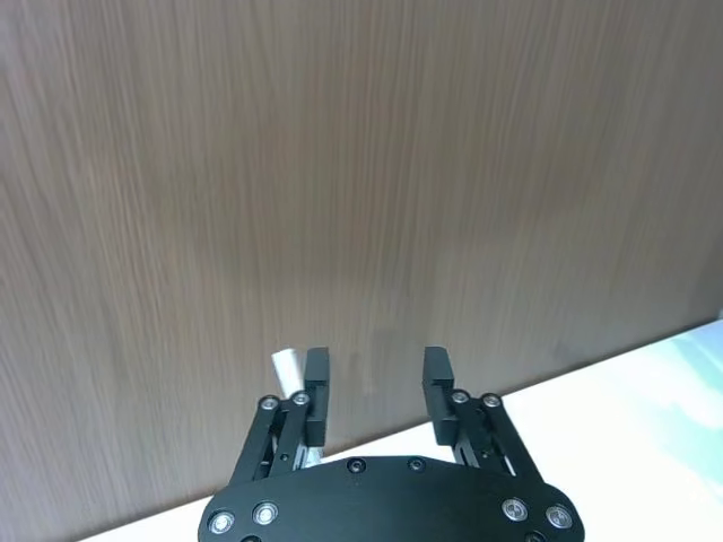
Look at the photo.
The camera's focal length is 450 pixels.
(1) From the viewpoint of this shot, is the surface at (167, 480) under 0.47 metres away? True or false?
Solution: True
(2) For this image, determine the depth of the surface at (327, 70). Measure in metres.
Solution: 0.231 metres
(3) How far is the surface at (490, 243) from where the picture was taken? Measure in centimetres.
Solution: 34.2 centimetres
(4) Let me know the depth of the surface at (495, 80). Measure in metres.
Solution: 0.273 metres
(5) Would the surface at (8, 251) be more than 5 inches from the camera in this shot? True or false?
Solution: True
